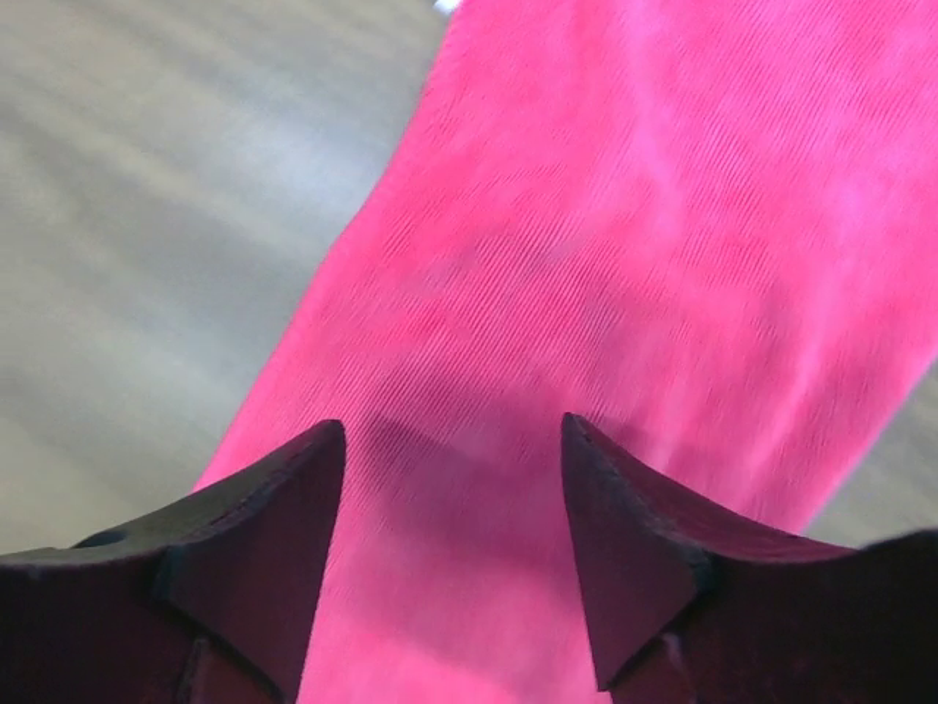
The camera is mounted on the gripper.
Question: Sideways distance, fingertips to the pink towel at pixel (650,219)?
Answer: 51 mm right.

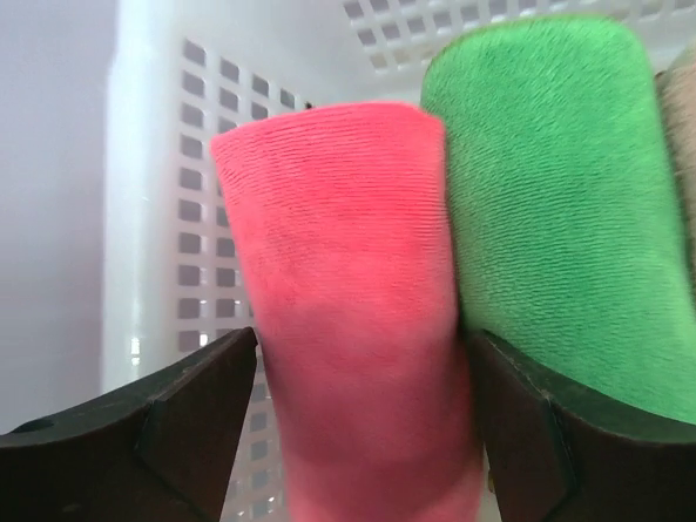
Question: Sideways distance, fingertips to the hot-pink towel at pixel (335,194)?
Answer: 5 mm left.

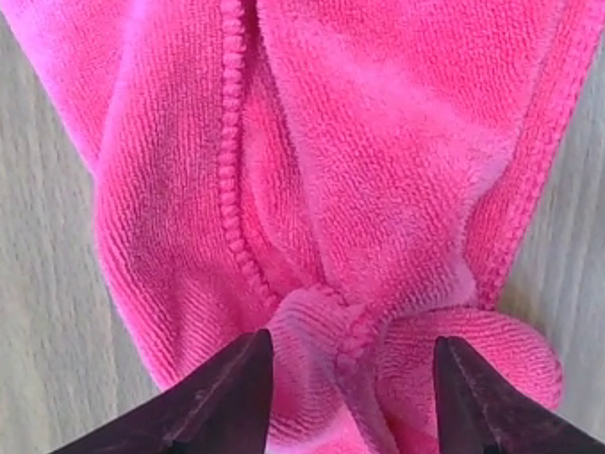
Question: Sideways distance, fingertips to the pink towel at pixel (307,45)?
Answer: 10 mm left.

